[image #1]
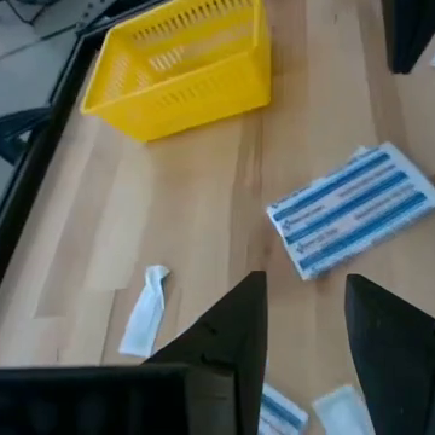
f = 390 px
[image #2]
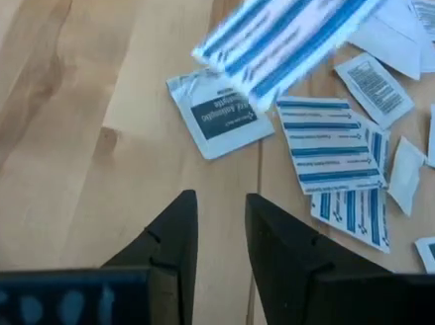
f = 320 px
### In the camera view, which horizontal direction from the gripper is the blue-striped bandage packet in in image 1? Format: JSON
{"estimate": "right"}

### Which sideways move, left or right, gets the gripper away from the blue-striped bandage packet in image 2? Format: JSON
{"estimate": "left"}

